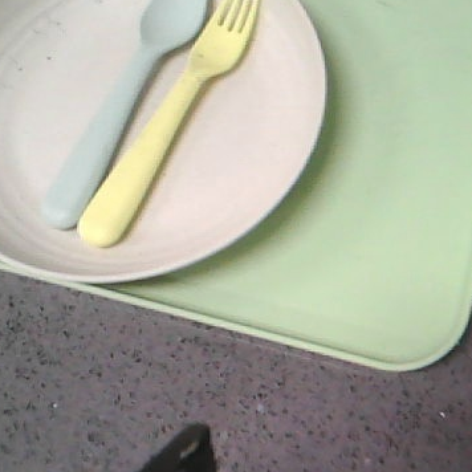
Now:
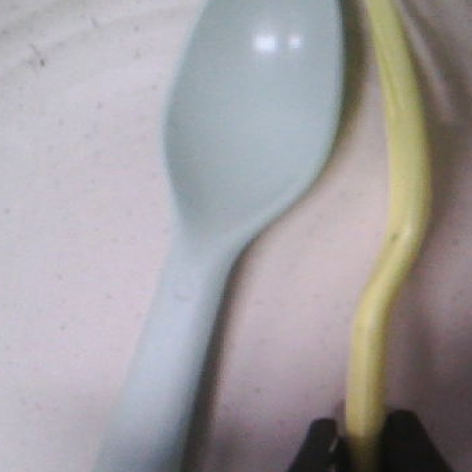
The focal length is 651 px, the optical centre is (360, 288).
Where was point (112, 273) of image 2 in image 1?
[112, 64]
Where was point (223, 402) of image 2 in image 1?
[144, 105]
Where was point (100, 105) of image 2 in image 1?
[121, 13]
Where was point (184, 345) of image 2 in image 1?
[134, 81]
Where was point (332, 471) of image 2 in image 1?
on the gripper
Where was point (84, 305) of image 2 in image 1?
[99, 74]
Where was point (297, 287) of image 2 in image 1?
[179, 71]
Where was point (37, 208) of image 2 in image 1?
[90, 42]
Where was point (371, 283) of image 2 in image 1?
[204, 64]
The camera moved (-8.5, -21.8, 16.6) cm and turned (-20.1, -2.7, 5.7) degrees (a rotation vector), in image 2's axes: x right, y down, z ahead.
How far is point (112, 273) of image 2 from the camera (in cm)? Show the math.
Match in image 1: (112, 64)
Lens distortion: small
With the camera's turn undone = (112, 64) rotated by (20.1, 2.7, -5.7) degrees = (63, -200)
Shift in y = -200 - 273 = -473 px
Pixels from centre = -200 - 288 = -488 px
Depth = (focal length · move down - pixels from centre · move ahead) / shift = (651 · (-21.8) - (-488) · 16.6) / (-473) = (-14191.8 - (-8100.8)) / (-473) = -6091 / (-473) = 12.9 cm
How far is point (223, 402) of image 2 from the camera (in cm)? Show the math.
Match in image 1: (144, 105)
Lens distortion: small
With the camera's turn undone = (144, 105) rotated by (20.1, 2.7, -5.7) degrees = (111, -148)
Shift in y = -148 - 402 = -550 px
Pixels from centre = -148 - 288 = -436 px
Depth = (focal length · move down - pixels from centre · move ahead) / shift = (651 · (-21.8) - (-436) · 16.6) / (-550) = (-14191.8 - (-7237.6)) / (-550) = -6954.2 / (-550) = 12.6 cm
